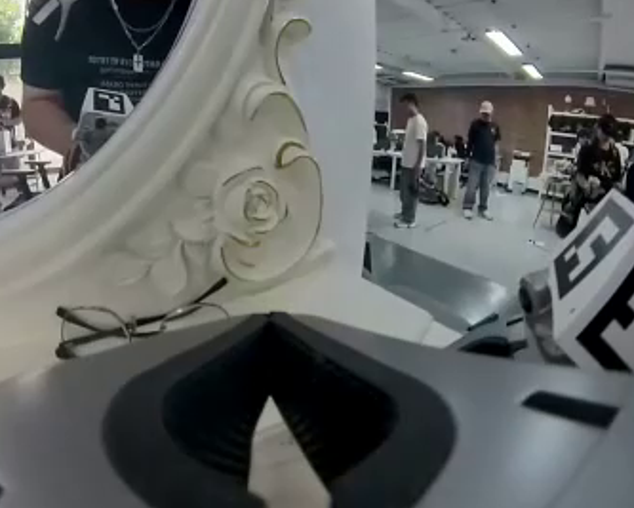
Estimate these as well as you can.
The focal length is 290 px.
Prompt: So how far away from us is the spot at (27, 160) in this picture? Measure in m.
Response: That's 0.131 m.

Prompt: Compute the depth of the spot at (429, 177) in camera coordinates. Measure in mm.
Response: About 5259 mm.

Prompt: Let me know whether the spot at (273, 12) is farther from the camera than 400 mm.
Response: no

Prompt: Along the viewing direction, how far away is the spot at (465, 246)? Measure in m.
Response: Looks like 3.113 m.

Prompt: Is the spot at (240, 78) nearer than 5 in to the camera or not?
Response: no

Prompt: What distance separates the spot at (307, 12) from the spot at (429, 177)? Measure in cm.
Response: Somewhere around 558.3 cm.

